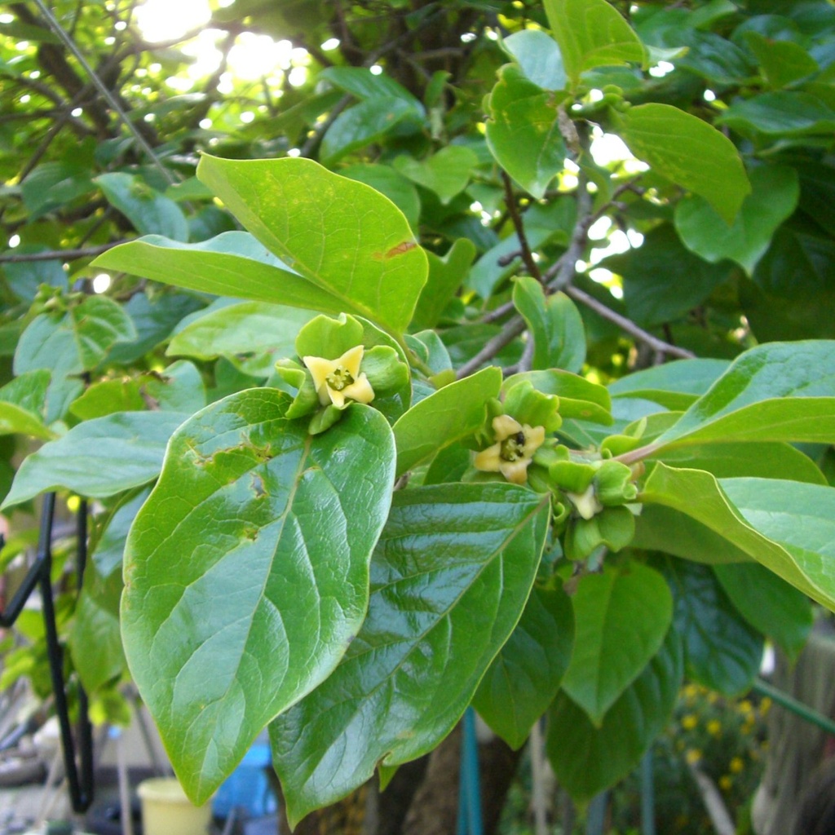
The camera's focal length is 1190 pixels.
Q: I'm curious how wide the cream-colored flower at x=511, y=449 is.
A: 2.0 cm
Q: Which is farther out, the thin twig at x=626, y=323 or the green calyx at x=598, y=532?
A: the thin twig
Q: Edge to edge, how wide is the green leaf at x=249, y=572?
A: 7.3 cm
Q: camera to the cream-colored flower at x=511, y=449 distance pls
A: 41.1 cm
